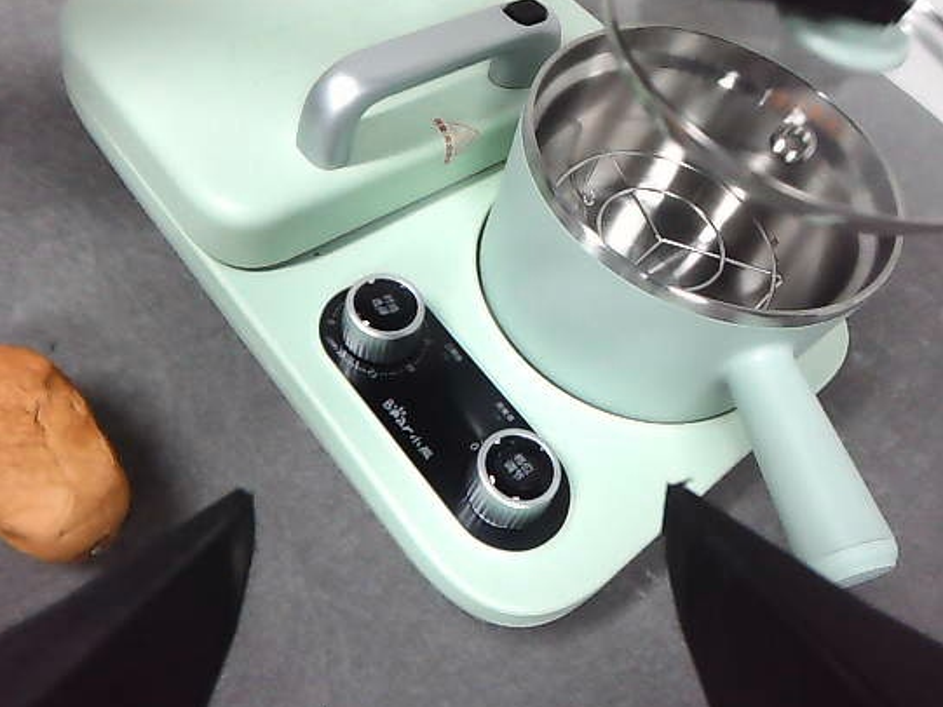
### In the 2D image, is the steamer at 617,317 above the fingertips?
yes

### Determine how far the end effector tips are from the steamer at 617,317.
roughly 182 millimeters

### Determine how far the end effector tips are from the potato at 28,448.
roughly 230 millimeters

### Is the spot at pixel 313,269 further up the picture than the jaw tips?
yes

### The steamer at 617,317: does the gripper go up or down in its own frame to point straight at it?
down

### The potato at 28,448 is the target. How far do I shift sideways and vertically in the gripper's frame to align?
158 millimeters to the left / 75 millimeters down

